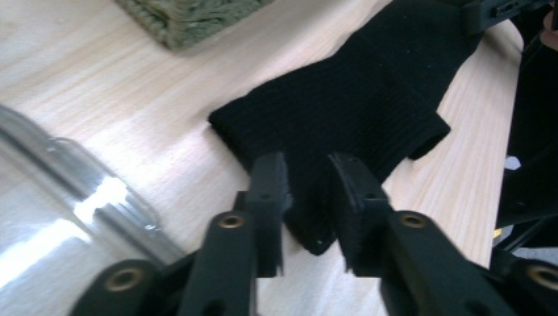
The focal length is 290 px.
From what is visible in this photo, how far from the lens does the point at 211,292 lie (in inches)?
1.97

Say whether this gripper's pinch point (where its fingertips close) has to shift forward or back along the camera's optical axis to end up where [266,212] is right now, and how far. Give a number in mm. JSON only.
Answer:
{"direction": "back", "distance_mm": 42}

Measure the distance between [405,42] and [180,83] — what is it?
164mm

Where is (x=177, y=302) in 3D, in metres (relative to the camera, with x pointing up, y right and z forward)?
(-0.031, -0.022, 0.060)

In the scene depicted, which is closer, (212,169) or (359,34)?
(212,169)

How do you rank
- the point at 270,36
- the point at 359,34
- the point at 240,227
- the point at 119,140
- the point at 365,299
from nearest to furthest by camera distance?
the point at 240,227, the point at 119,140, the point at 365,299, the point at 270,36, the point at 359,34

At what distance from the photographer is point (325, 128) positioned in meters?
0.133

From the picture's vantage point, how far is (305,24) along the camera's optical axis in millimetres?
171

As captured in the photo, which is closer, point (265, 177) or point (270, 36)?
point (265, 177)

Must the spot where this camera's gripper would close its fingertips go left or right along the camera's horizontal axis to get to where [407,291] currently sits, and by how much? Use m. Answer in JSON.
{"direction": "right", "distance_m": 0.018}

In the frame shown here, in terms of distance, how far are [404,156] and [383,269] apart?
3.30 inches

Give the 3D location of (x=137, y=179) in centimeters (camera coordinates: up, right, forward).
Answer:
(-0.8, -5.0, 10.0)

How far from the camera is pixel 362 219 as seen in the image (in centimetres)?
7.2

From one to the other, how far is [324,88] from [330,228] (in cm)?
7.8

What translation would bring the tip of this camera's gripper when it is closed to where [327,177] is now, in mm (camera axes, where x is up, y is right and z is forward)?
(0, 10, 3)

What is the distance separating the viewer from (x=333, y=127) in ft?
0.449

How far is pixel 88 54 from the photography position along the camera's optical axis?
108 mm

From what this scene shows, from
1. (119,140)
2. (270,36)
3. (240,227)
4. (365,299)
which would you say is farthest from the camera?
(270,36)

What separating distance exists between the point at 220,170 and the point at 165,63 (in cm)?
5.2

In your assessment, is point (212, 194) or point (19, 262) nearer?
point (19, 262)

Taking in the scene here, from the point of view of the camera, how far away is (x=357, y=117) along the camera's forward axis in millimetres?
152

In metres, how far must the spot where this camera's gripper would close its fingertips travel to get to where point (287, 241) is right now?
0.026

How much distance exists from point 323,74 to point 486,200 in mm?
142

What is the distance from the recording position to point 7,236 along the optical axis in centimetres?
7.9

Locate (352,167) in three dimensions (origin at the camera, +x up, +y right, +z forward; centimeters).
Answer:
(-0.3, 2.3, 9.0)

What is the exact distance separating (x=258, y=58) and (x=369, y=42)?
0.082m

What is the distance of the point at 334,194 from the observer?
3.62 inches
